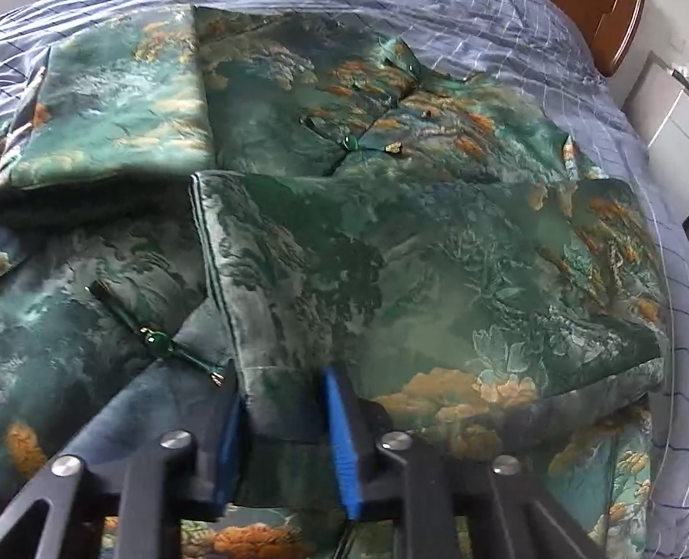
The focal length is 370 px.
Input: Taking depth into account, what's the distance between the surface at (546, 504) and the surface at (114, 102)? Round it.
Output: 0.30 m
Input: dist the surface at (425, 53) to the surface at (531, 527)? Round it.
Output: 0.62 m
Input: What's the camera's distance to the surface at (114, 102)? Round it.
Output: 0.20 m
Input: Looking at this photo, what's the depth of the surface at (546, 504)? Round it.
Output: 0.06 m
Input: Determine whether the surface at (349, 78) is positioned at a distance of less than 0.8 m from the camera. Yes or no?
Output: yes
